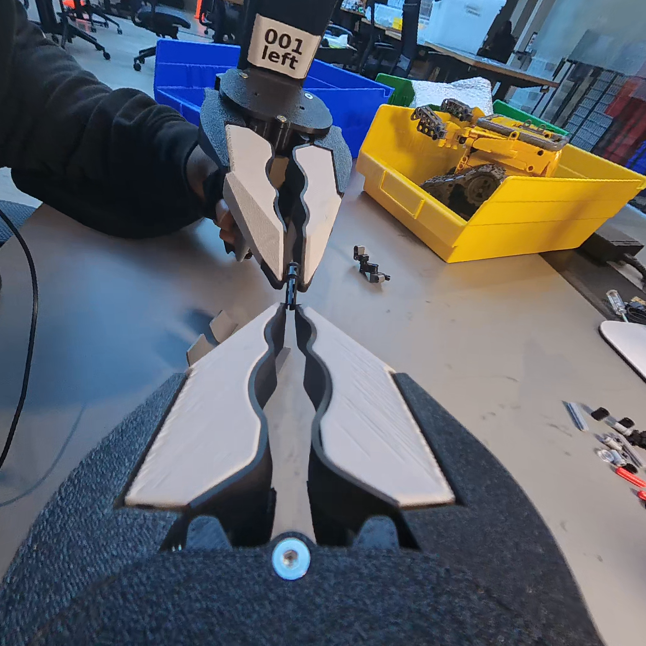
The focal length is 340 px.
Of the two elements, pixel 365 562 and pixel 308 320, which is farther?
pixel 308 320

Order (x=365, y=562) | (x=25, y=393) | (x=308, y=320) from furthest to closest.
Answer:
(x=25, y=393) → (x=308, y=320) → (x=365, y=562)

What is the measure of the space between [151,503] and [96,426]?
143 mm

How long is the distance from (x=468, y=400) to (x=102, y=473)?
0.244m

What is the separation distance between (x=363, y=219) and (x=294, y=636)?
0.435 meters

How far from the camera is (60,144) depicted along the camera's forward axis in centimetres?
28.5

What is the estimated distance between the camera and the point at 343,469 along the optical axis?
0.224 ft

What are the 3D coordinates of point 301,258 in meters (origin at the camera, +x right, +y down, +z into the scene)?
(-0.011, -0.030, 0.162)

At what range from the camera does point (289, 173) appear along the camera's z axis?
0.664 ft

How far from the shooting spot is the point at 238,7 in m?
2.214

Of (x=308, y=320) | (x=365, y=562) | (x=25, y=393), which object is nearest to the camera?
(x=365, y=562)

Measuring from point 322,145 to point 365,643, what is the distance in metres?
0.230

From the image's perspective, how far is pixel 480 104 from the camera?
646mm

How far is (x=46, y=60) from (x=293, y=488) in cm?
38.7

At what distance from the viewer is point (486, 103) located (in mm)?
644

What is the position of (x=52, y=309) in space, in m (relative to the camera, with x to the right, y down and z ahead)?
(-0.185, -0.009, 0.216)

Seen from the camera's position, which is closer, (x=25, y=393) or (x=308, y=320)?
(x=308, y=320)

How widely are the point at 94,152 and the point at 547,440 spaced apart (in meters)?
0.427

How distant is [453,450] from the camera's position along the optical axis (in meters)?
0.075

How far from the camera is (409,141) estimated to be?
0.495 metres

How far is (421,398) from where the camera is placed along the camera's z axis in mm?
89

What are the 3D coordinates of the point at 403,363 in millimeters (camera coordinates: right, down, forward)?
(61, 33, 264)
